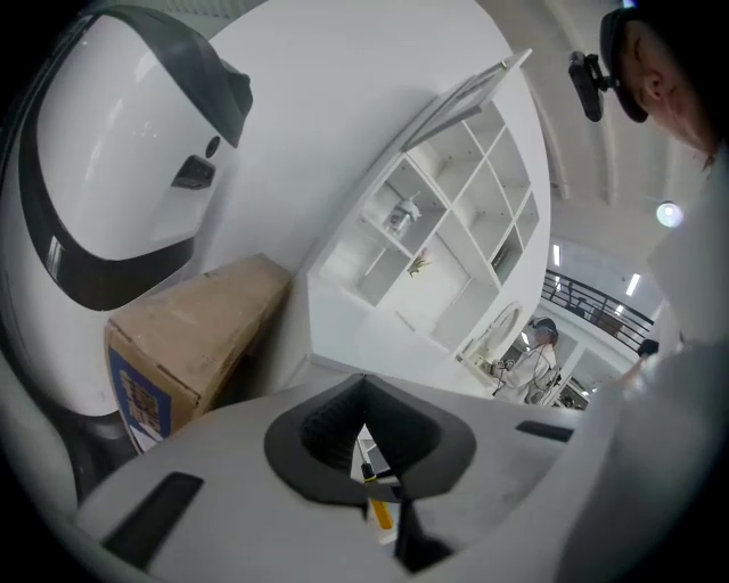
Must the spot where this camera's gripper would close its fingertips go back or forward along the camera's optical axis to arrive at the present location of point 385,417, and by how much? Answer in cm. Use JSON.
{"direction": "back", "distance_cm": 2.7}

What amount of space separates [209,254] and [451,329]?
1438 mm

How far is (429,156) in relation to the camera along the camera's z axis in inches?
28.22

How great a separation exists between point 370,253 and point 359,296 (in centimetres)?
26.4

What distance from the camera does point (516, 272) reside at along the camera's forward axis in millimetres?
1402

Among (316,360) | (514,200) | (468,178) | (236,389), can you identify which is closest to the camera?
(316,360)

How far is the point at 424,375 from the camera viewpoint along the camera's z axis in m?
0.399

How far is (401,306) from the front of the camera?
3.361 ft

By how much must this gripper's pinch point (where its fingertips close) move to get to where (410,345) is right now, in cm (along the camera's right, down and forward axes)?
(15.1, 13.1, 45.7)

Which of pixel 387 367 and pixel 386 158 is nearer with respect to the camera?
pixel 387 367

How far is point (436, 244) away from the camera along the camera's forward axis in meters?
0.944

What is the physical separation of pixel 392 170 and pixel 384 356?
55.2 cm

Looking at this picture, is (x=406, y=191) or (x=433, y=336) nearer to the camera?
(x=406, y=191)

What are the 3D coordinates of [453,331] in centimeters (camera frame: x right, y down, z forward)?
(61.2, 27.3, 108.5)

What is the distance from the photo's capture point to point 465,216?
0.929 metres

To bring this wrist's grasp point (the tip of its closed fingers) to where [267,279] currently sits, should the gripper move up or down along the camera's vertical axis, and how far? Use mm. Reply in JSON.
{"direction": "up", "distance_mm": 92}

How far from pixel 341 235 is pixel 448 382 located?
576 mm

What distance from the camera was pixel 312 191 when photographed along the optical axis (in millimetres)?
641

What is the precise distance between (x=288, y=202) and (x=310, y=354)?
65.5cm

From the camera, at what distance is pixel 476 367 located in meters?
1.425

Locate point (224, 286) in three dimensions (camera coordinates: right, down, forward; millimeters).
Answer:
(-301, -12, 314)

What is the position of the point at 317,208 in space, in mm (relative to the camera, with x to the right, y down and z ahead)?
(-198, -351, 672)

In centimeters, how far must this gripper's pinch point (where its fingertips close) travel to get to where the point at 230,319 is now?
28.5

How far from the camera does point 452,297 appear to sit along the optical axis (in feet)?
3.830

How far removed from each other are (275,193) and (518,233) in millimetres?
1316

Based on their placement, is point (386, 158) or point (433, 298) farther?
point (433, 298)

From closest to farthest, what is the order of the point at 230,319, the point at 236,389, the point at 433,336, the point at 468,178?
1. the point at 230,319
2. the point at 468,178
3. the point at 236,389
4. the point at 433,336
